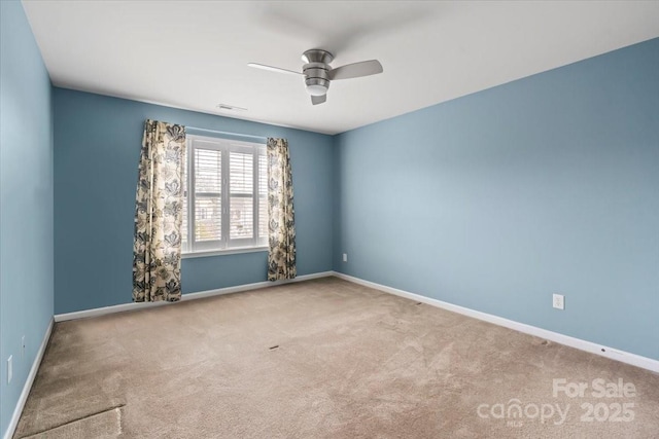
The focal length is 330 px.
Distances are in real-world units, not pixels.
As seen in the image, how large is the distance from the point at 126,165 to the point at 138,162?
0.13 metres

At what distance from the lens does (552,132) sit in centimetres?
307

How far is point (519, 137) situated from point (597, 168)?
74 centimetres

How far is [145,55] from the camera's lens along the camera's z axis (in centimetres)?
277

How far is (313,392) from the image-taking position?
2.23 meters

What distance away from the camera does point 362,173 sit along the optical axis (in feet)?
17.2

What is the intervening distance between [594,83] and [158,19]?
11.4ft

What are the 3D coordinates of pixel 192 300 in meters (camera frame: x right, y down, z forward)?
(-1.82, 1.08, 4.35)

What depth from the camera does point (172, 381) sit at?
236cm

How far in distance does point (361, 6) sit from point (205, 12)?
1031 millimetres

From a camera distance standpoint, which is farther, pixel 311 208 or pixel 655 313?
pixel 311 208

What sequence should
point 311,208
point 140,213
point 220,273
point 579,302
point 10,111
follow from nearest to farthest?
point 10,111 < point 579,302 < point 140,213 < point 220,273 < point 311,208

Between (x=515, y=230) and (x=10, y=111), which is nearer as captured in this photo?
(x=10, y=111)

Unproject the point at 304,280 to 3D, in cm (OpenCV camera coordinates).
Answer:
(-42, 101, 547)

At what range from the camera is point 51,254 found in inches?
134

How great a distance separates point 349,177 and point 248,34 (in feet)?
10.6

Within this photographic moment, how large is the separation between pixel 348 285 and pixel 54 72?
432 cm

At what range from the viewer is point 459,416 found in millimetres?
1965

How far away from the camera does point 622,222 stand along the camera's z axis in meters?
2.67

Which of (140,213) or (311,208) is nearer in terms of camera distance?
(140,213)

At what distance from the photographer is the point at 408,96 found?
12.5 ft

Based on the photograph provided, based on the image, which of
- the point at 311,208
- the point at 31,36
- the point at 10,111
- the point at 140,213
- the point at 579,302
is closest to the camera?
the point at 10,111

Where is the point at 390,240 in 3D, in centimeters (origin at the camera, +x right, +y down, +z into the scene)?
(89, 30, 478)
